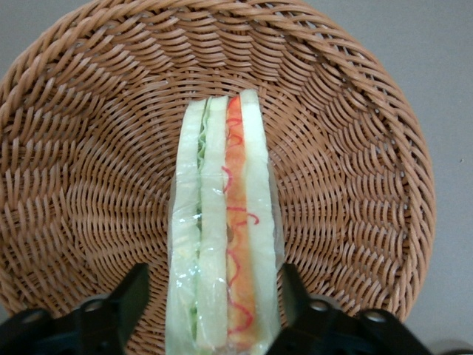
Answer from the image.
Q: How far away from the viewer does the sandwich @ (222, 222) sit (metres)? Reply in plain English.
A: 0.136 m from the camera.
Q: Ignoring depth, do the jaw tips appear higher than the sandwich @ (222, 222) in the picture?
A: No.
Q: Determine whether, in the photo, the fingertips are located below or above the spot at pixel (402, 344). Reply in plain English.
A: In the photo, the fingertips are above the spot at pixel (402, 344).
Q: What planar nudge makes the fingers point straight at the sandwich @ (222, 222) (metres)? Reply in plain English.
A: Correction is 0.004 m right and 0.037 m up.
